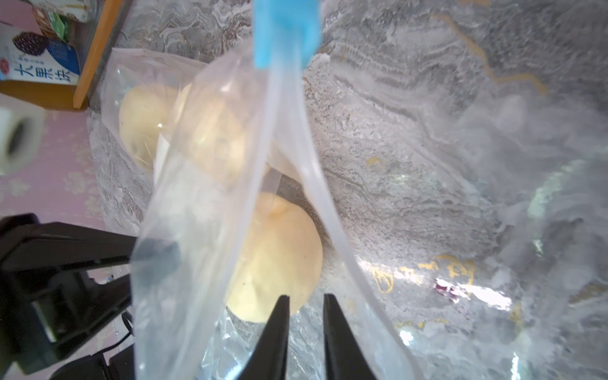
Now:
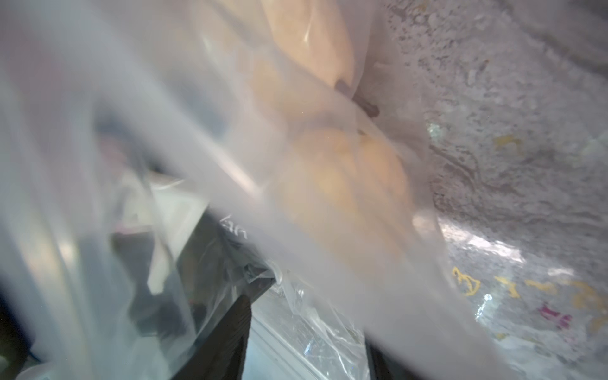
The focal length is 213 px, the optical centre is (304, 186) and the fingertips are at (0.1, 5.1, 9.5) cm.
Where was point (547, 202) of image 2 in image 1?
[407, 198]
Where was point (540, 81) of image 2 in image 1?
[377, 122]
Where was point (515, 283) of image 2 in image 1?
[413, 269]
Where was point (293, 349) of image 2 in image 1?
out of view
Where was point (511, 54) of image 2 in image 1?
[359, 109]
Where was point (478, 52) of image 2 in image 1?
[343, 110]
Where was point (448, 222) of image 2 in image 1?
[358, 229]
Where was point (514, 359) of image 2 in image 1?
[437, 346]
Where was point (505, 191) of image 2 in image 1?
[383, 195]
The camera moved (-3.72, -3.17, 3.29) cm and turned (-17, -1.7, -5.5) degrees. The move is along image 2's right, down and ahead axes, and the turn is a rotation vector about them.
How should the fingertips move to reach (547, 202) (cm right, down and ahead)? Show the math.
In image 1: (407, 198)
Lens distortion: small
With the camera's turn undone = (407, 198) rotated by (17, 1.7, 5.5) degrees = (419, 144)
Disparity in x = 419 - 547 = -128 px
Pixels from centre = 419 - 304 = 115 px
Depth = (focal length * move right - pixels from centre * move ahead) / disparity = (213 * (-3.72) - 115 * 3.29) / (-128) = (-792.36 - 378.35) / (-128) = -1170.71 / (-128) = 9.1 cm
Right of the camera = (x - centre x) * depth / focal length = (547 - 304) * 9.1 / 213 = 10.4 cm
Down from the camera = (y - centre y) * depth / focal length = (202 - 186) * 9.1 / 213 = 0.7 cm
Offset = (right, down, depth) - fingertips = (10.4, 0.7, 9.1) - (0.1, 5.1, 9.5) = (10.3, -4.4, -0.4) cm
Is that point where the fingertips would close? no
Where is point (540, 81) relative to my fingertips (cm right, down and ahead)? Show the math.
In image 1: (377, 122)
Lens distortion: small
With the camera's turn undone = (377, 122) rotated by (17, 1.7, 5.5) degrees = (406, 52)
Disparity in x = 406 - 540 = -134 px
Pixels from centre = 406 - 304 = 102 px
Depth = (focal length * move right - pixels from centre * move ahead) / disparity = (213 * (-3.72) - 102 * 3.29) / (-134) = (-792.36 - 335.58) / (-134) = -1127.94 / (-134) = 8.4 cm
Right of the camera ~ 9.4 cm
Down from the camera ~ -3.9 cm
Offset = (right, down, depth) - fingertips = (9.4, -3.9, 8.4) - (0.1, 5.1, 9.5) = (9.3, -9.0, -1.1) cm
Is that point where the fingertips would close? no
